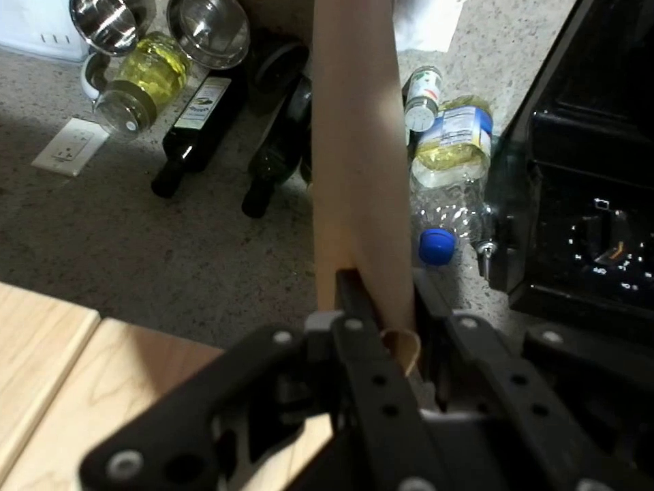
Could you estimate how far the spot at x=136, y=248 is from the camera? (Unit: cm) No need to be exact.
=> 61 cm
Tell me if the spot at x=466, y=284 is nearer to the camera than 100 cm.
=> yes
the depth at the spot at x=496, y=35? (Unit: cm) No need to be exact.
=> 68 cm
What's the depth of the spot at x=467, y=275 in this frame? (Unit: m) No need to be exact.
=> 0.67 m
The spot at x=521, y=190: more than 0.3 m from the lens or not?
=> yes
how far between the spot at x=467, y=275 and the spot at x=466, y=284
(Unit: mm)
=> 15 mm
